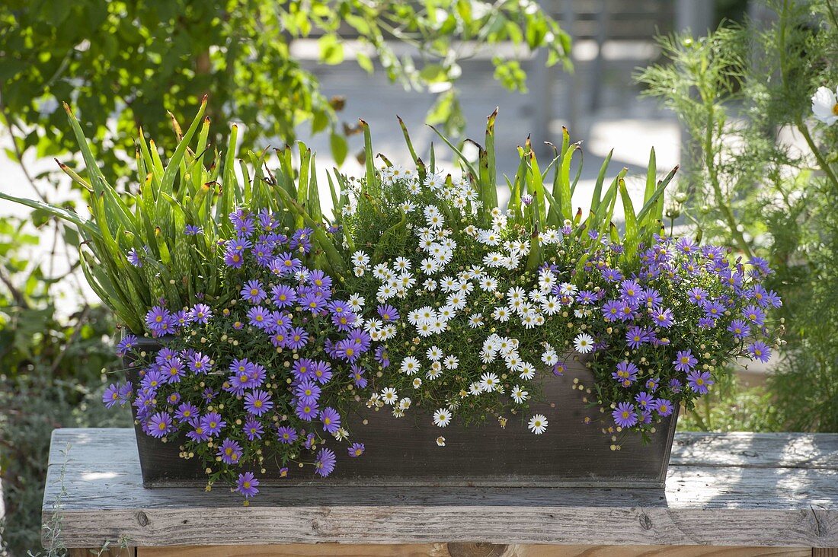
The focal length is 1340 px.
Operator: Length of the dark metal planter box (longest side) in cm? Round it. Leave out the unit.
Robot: 54
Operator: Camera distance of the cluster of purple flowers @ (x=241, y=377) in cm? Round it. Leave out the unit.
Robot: 130
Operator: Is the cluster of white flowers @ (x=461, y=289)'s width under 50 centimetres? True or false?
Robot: true
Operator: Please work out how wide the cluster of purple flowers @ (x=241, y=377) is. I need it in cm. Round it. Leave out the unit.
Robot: 25
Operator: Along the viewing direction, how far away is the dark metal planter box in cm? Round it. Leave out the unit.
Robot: 138
